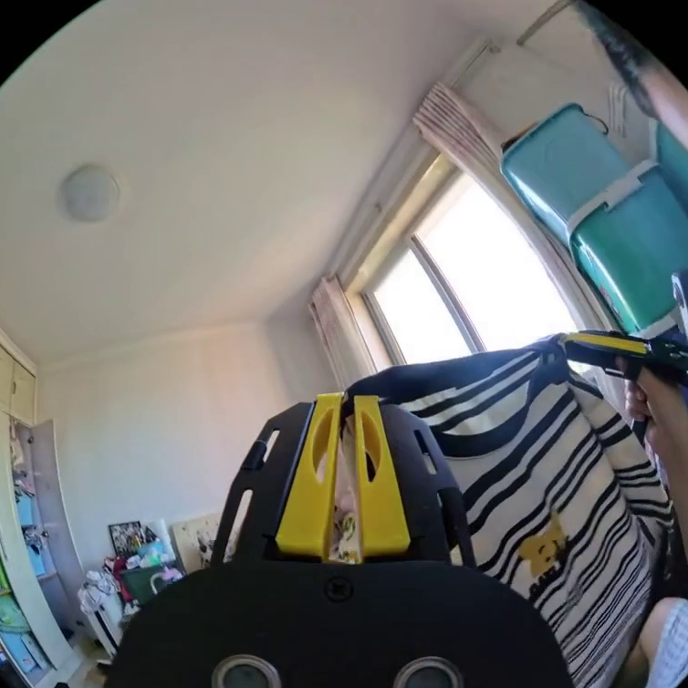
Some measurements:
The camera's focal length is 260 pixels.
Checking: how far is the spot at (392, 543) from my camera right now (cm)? It's 5.4cm away.
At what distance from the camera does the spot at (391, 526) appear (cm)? Roughly 5.8cm.
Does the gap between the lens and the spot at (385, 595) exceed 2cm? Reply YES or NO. YES.
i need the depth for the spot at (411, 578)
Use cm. It's roughly 4.0cm from the lens.
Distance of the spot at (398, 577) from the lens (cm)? About 4.0cm from the camera.
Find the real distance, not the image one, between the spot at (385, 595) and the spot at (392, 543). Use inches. It's about 0.7in.
